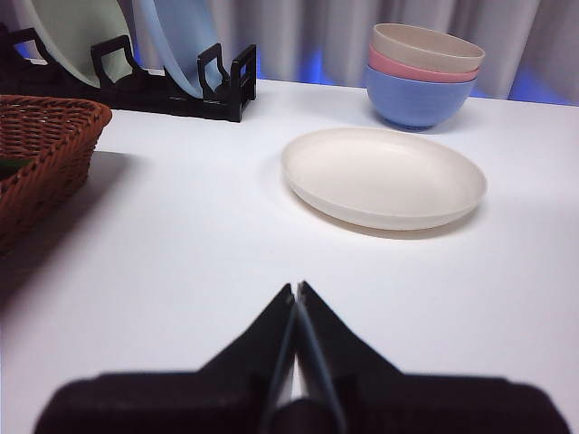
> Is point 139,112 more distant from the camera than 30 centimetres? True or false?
true
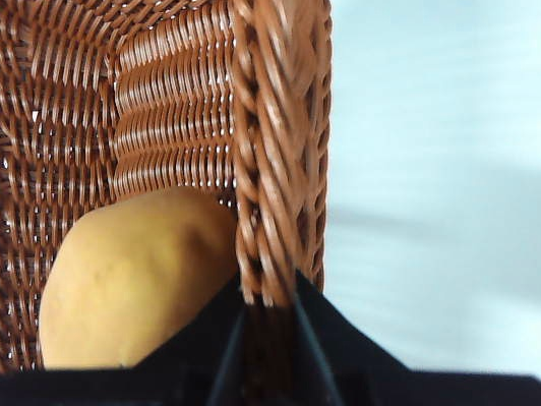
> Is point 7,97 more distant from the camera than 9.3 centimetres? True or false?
true
